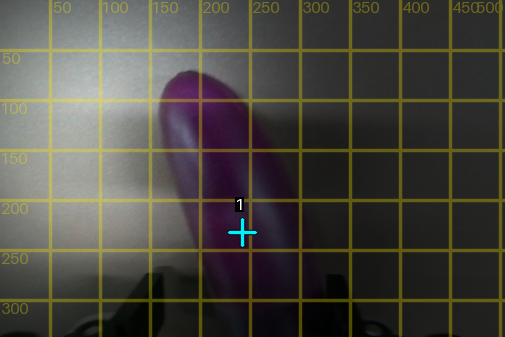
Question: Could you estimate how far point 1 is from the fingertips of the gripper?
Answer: 2 inches

